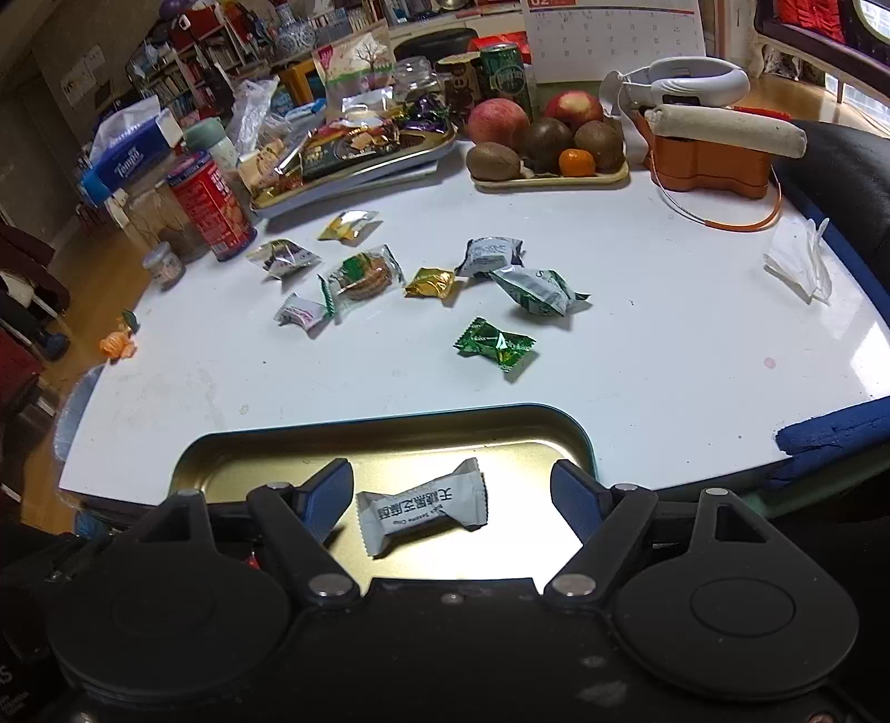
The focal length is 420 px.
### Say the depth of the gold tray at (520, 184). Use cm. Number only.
43.6

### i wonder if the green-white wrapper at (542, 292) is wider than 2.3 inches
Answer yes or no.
No

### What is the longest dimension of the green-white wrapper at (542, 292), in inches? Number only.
2.2

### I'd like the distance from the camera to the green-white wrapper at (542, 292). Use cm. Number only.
30.0

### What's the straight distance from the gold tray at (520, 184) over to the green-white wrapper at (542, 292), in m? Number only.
0.202

